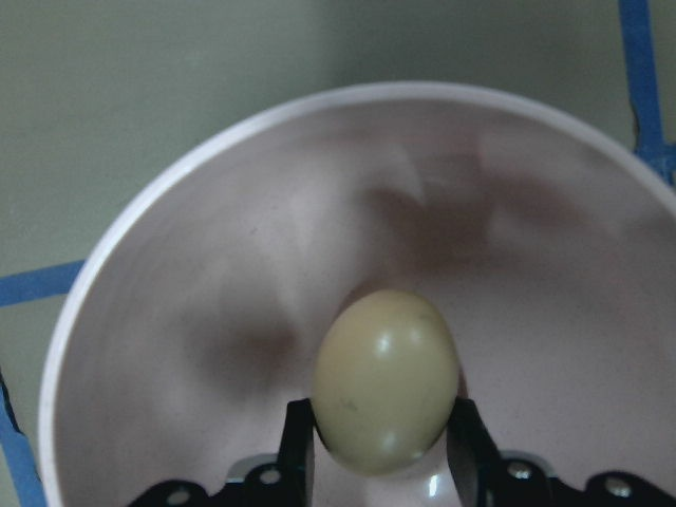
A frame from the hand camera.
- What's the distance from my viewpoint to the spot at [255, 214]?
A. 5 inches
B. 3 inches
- A
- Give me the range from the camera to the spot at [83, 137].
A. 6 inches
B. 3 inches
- A
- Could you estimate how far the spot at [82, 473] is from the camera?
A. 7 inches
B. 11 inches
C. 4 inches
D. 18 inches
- C
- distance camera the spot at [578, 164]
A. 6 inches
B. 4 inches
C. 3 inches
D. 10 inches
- B
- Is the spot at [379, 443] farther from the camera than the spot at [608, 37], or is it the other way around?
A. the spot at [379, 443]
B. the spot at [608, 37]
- B
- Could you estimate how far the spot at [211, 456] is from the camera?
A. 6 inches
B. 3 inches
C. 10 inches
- A
